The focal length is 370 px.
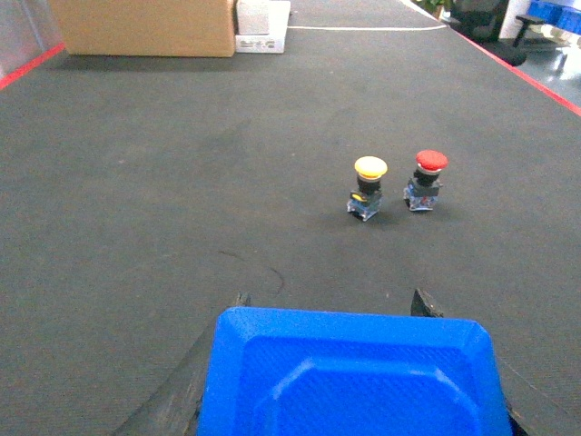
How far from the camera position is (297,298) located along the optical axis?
394 mm

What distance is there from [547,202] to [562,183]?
0.235 ft

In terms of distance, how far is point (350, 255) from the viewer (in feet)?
1.45

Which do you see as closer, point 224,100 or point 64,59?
point 224,100

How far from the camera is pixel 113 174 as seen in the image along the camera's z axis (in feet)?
1.87

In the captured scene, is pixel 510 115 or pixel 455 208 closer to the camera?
pixel 455 208

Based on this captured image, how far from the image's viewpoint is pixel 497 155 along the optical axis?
643mm

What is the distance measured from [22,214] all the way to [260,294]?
1.178 feet

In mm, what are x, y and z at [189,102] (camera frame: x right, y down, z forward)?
(-236, -269, 789)

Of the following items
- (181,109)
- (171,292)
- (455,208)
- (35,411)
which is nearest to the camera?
(35,411)

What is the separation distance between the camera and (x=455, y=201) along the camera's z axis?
52.9 cm

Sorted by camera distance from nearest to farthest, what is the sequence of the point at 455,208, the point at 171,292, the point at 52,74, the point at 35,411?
1. the point at 35,411
2. the point at 171,292
3. the point at 455,208
4. the point at 52,74

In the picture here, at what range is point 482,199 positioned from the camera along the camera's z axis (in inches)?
21.11

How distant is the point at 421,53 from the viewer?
1.10 m

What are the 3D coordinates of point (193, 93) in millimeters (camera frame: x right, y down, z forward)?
(-238, -303, 830)

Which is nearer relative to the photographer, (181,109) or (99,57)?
(181,109)

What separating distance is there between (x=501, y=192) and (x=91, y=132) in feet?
2.34

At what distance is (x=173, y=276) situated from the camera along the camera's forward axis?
0.41 m

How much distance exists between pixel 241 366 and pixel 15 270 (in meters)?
0.48

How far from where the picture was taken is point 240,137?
2.204 ft

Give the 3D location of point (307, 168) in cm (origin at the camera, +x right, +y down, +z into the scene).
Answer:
(1.3, -9.4, 59.3)

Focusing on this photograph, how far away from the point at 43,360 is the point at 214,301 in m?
0.16

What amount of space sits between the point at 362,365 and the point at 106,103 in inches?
34.77
